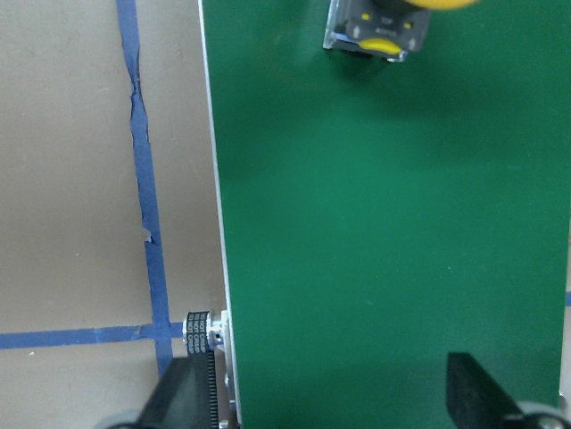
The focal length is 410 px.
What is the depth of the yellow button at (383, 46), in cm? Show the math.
Actual size ≈ 1.4 cm
Opposite edges: (362, 41), (401, 50)
Size in pixels = √((401 - 362)² + (50 - 41)²) = 40 px
Distance from the camera = focal length · actual size / size in pixels = 410 · 1.4 / 40 = 14.3 cm
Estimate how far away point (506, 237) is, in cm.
17.5
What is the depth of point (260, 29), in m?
0.159
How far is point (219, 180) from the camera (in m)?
0.167
